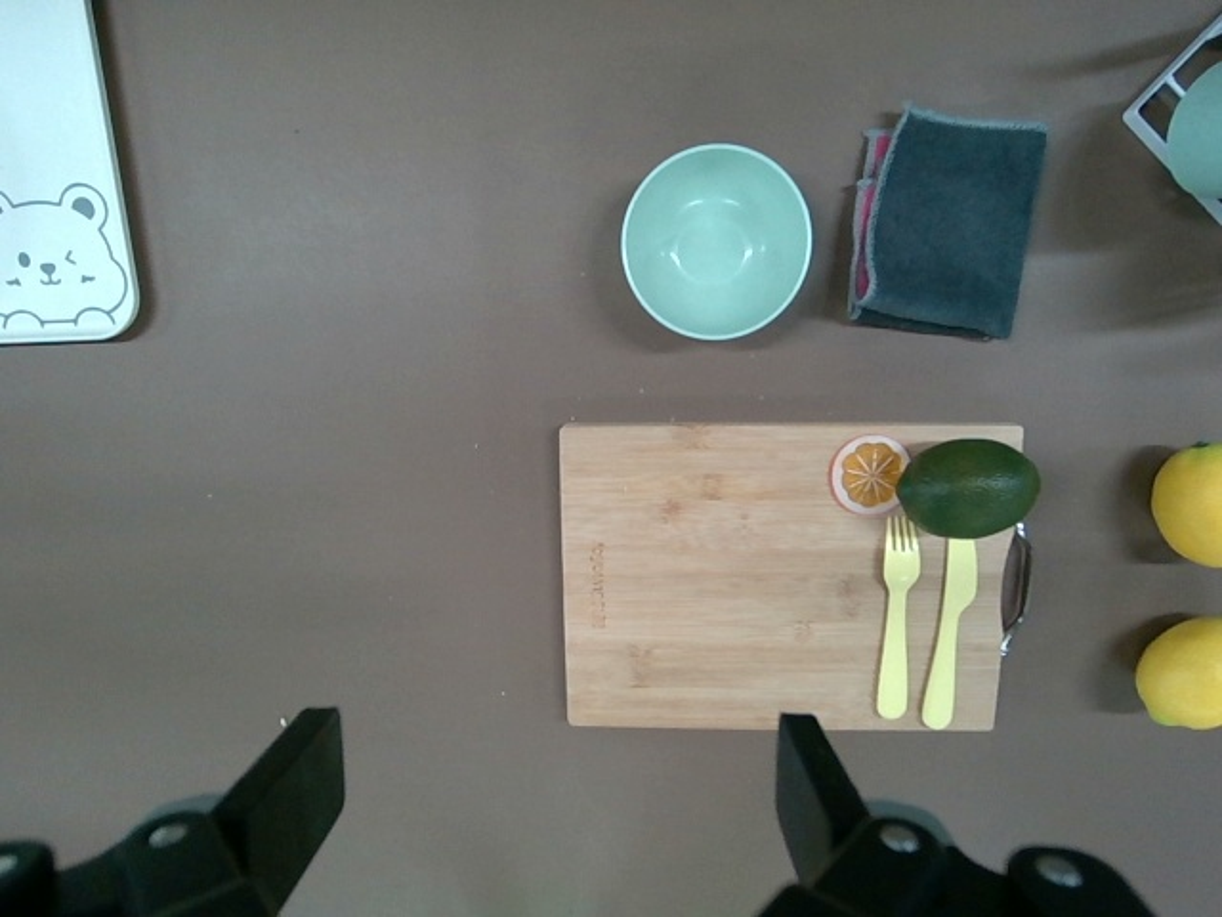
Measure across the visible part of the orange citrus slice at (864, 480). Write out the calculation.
Actual size ≈ 5.6 cm
Edges: (856, 512), (877, 437)
Size in the image = √((877 - 856)² + (512 - 437)²) = 78 px
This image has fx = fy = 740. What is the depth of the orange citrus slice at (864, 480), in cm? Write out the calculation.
Distance = focal length · actual size / size in the image = 740 · 5.6 / 78 = 53.1 cm
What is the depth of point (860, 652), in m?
0.556
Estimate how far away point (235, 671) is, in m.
0.604
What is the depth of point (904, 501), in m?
0.501
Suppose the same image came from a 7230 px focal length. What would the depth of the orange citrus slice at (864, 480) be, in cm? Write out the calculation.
Distance = focal length · actual size / size in the image = 7230 · 5.6 / 78 = 519.1 cm
